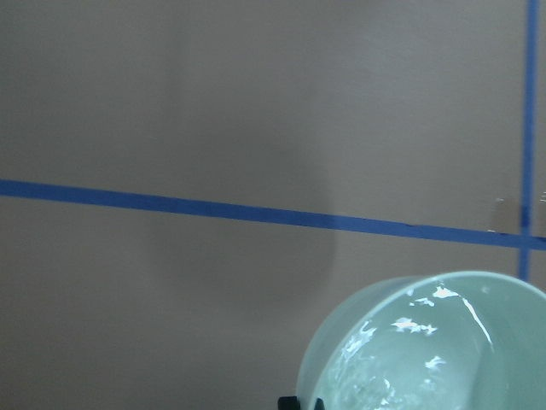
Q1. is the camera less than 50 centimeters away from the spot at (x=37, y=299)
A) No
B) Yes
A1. B)

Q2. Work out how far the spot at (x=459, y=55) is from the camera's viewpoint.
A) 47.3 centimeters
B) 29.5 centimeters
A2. B)

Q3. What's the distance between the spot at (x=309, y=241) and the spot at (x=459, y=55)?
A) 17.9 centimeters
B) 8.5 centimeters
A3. A)

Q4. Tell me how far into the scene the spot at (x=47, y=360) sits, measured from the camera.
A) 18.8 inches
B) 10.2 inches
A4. B)

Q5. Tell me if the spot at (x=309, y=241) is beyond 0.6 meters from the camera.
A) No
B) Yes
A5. A)

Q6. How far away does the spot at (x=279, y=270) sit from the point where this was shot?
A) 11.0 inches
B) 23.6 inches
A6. A)

